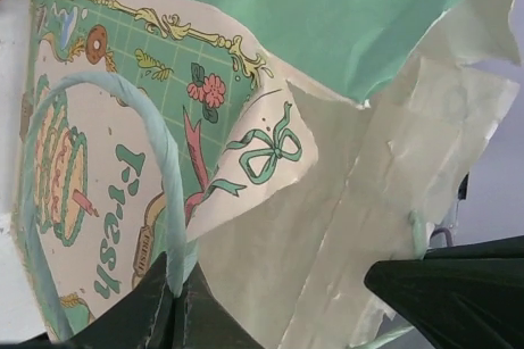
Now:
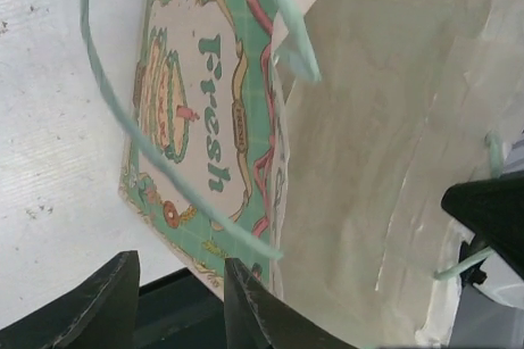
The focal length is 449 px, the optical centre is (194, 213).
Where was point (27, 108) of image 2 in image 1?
out of view
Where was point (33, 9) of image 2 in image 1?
[0, 42]
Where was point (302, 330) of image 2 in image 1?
on the gripper
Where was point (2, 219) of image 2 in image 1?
out of view
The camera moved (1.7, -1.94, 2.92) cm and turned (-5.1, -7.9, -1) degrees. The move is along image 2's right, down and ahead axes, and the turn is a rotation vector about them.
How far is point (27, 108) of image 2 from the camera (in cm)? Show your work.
In image 1: out of view, so can't triangulate
Estimated depth ≈ 36.2 cm
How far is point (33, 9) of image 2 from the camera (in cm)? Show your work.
In image 1: (0, 42)
Lens distortion: small
Corrected for the turn = (0, 42) rotated by (5.1, 7.9, 1) degrees = (67, 1)
Shift in x = 67 - 33 = 34 px
Pixels from centre = 67 - 194 = -127 px
Depth = (focal length · move right - pixels from centre · move ahead) / shift = (449 · 1.7 - (-127) · 2.92) / 34 = (763.3 - (-370.84)) / 34 = 1134.14 / 34 = 33.4 cm
